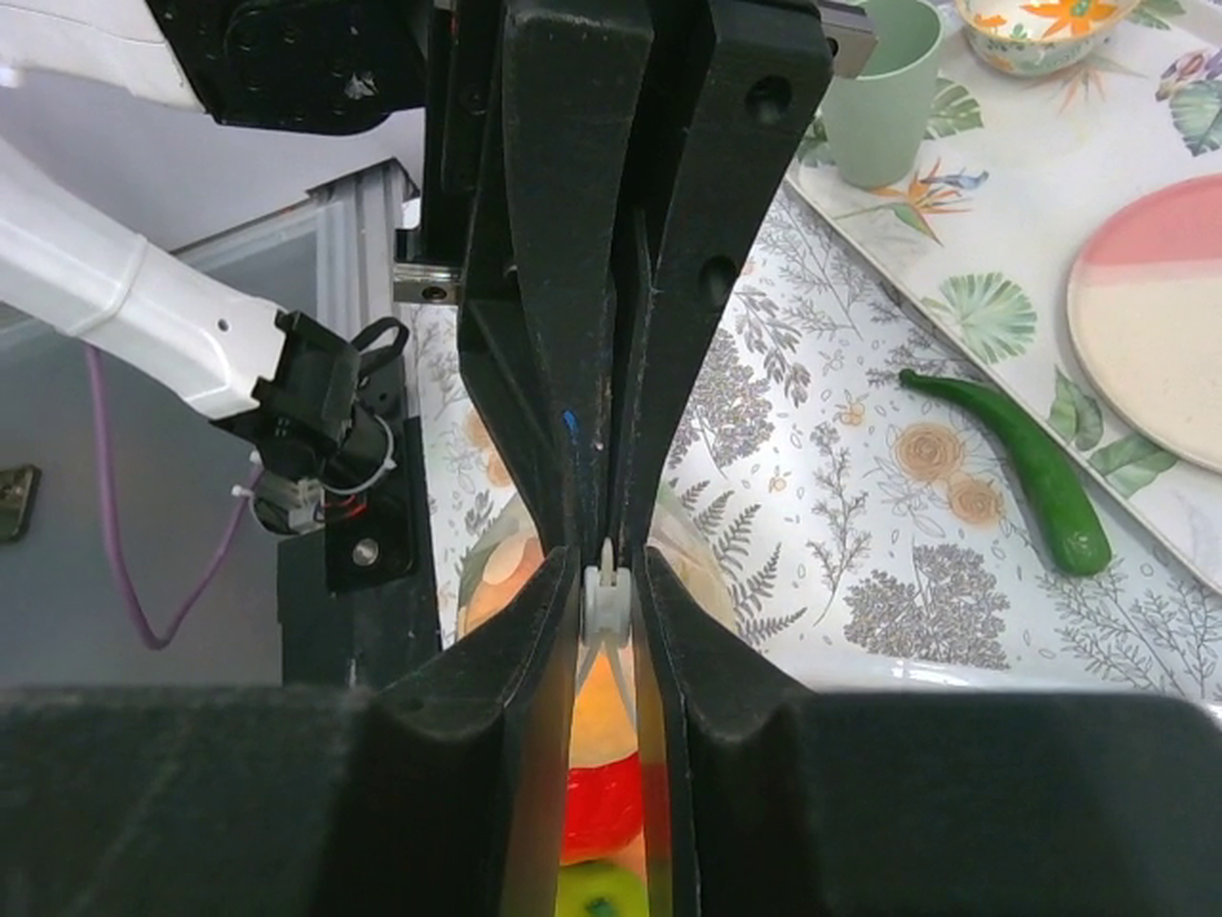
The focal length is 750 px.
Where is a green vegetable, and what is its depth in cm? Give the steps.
Pixel: (1079, 549)
Edge pixels: (949, 379), (1108, 564)
Size in the image = sqrt((1108 - 949)^2 + (564 - 379)^2) = 244 px
Actual size ≈ 13.8 cm
Depth = focal length * actual size / size in the image = 750 * 13.8 / 244 = 42.4 cm
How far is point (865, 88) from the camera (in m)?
0.464
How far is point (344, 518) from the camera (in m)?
0.551
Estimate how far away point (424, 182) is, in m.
0.166
